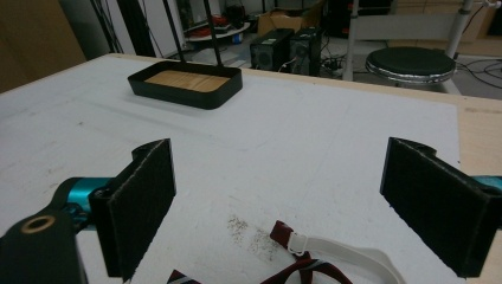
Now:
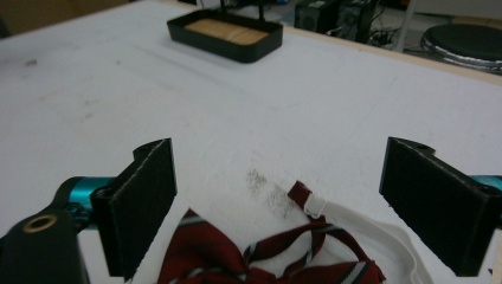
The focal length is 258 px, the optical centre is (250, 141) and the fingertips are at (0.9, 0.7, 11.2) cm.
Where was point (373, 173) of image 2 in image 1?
[346, 200]
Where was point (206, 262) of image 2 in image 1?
out of view
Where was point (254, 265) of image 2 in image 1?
out of view
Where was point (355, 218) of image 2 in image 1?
[337, 248]
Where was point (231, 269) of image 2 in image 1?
out of view
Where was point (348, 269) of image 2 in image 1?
out of view
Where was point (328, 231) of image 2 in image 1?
[314, 267]
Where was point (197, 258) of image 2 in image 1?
out of view
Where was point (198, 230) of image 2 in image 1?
out of view
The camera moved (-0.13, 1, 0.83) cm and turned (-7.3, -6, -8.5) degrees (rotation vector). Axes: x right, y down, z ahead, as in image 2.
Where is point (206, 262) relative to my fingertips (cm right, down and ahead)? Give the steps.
Match in image 1: out of view, so can't triangulate
Estimated depth: about 16.4 cm
Right of the camera = (x - centre x) * depth / focal length = (206 - 250) * 16.4 / 258 = -2.8 cm
Down from the camera = (y - centre y) * depth / focal length = (262 - 141) * 16.4 / 258 = 7.7 cm
From the fingertips = (right, down, depth) - fingertips = (-2.8, 7.7, 16.4) - (0.9, 0.7, 11.2) = (-3.7, 7.0, 5.2) cm
Would the fingertips close on that exact spot? no
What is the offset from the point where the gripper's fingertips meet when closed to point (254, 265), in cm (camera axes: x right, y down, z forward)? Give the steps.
Match in image 1: out of view, so can't triangulate
Estimated depth: about 16.7 cm
Right of the camera = (x - centre x) * depth / focal length = (254 - 250) * 16.7 / 258 = 0.3 cm
Down from the camera = (y - centre y) * depth / focal length = (265 - 141) * 16.7 / 258 = 8.0 cm
From the fingertips = (right, down, depth) - fingertips = (0.3, 8.0, 16.7) - (0.9, 0.7, 11.2) = (-0.6, 7.3, 5.5) cm
Would the fingertips close on that exact spot? no
